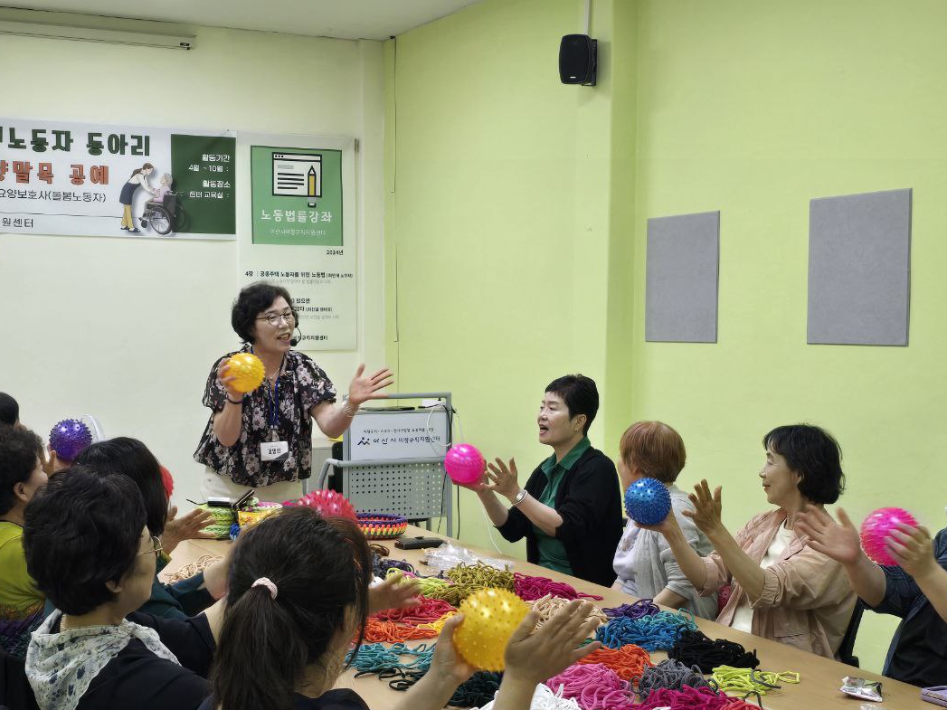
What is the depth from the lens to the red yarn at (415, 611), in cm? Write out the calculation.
Opposite edges: (371, 619), (456, 608)
Real span across the line of sight ≈ 24.8 cm
Span in the image = √((456 - 371)² + (619 - 608)²) = 86 px
Focal length ≈ 1120 px
Depth = focal length · real span / span in the image = 1120 · 24.8 / 86 = 323.0 cm
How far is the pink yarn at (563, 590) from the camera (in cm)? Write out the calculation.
Opposite edges: (514, 585), (603, 598)
Real span across the line of sight ≈ 27.8 cm
Span in the image = √((603 - 514)² + (598 - 585)²) = 90 px
Depth = focal length · real span / span in the image = 1120 · 27.8 / 90 = 346.0 cm
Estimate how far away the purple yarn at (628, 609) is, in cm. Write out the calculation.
Opposite edges: (606, 617), (658, 605)
Real span across the line of sight ≈ 15.2 cm
Span in the image = √((658 - 606)² + (617 - 605)²) = 53 px
Depth = focal length · real span / span in the image = 1120 · 15.2 / 53 = 321.2 cm
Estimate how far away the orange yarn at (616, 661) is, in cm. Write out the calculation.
Opposite edges: (586, 655), (642, 675)
Real span across the line of sight ≈ 14.6 cm
Span in the image = √((642 - 586)² + (675 - 655)²) = 59 px
Depth = focal length · real span / span in the image = 1120 · 14.6 / 59 = 277.2 cm
